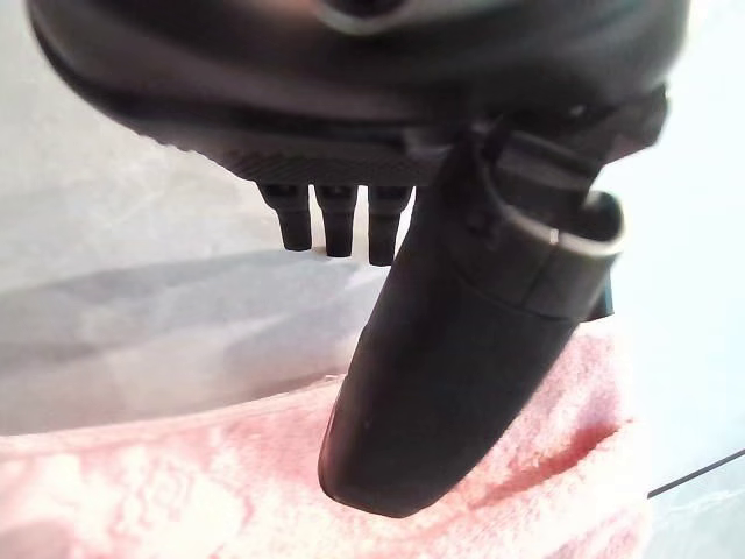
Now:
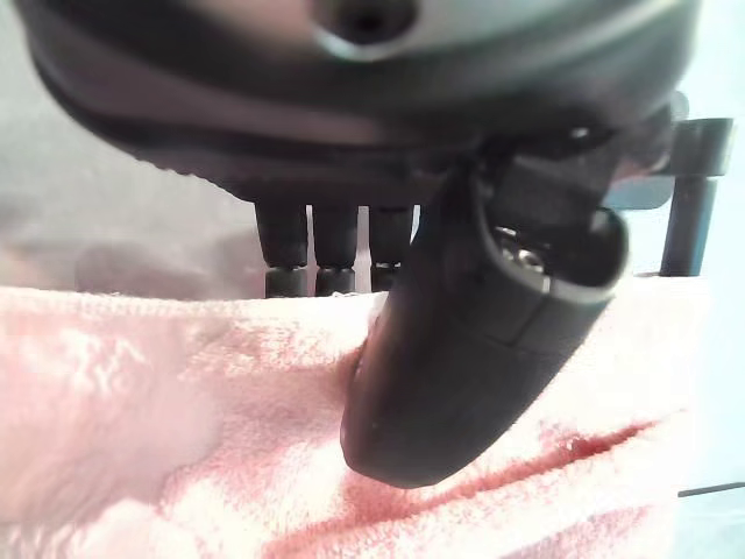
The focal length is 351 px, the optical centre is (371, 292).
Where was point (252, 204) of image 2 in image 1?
moved
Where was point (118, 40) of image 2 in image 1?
on the gripper
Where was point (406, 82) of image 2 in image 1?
on the gripper
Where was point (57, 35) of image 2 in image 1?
on the gripper
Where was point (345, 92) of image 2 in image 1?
on the gripper
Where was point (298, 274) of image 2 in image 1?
moved
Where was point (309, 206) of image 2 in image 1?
on the gripper
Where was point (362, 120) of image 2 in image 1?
on the gripper
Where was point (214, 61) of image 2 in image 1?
on the gripper
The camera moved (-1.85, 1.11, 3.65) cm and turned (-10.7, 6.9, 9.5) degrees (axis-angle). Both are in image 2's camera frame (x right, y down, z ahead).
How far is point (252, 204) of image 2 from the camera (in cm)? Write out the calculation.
Match in image 1: it moved, so can't triangulate
Estimated depth ≈ 4.9 cm
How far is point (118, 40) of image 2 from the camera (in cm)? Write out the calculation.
Match in image 1: it moves with the camera, so can't triangulate
Estimated depth ≈ 4.2 cm
